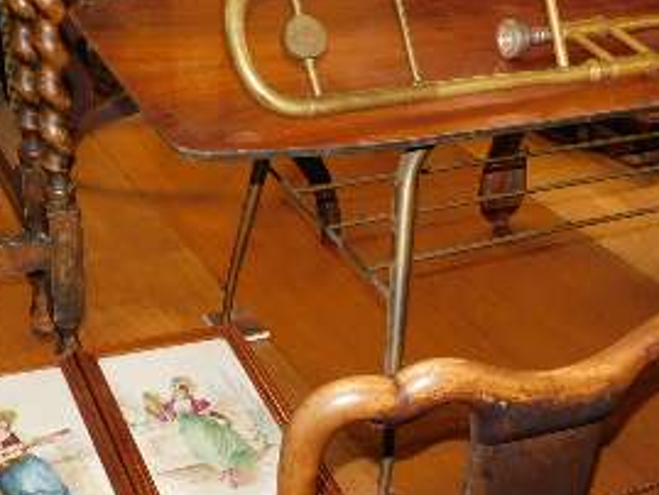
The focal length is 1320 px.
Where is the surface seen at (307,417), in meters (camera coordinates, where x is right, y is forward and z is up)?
(-0.01, 0.90, -0.12)

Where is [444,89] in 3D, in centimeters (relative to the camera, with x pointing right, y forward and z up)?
(10, 116, 14)

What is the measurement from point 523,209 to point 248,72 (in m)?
0.89

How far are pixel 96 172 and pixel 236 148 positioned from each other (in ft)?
3.09

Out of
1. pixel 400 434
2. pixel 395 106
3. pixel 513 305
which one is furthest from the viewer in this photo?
pixel 513 305

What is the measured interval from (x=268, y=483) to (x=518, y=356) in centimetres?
41

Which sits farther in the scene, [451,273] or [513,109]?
[451,273]

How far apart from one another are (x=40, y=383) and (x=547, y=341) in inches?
23.4

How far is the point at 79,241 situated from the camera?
1.44 metres

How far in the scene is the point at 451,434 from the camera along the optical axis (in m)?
1.38

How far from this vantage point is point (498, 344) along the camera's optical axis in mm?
1574

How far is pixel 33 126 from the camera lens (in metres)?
1.39

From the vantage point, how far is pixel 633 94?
48.0 inches

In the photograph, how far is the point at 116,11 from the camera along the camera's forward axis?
1412mm

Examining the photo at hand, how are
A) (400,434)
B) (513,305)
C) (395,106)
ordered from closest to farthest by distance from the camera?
1. (395,106)
2. (400,434)
3. (513,305)

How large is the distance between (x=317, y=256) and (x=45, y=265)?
43 centimetres

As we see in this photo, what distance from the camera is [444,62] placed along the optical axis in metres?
1.29

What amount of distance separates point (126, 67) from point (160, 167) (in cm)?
74

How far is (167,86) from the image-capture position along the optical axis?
3.99 ft

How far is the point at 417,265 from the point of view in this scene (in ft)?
5.71

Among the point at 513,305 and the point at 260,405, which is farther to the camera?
the point at 513,305

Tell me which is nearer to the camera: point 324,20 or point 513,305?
point 324,20

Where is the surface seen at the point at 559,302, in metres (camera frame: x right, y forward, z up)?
(0.30, 1.68, -0.07)
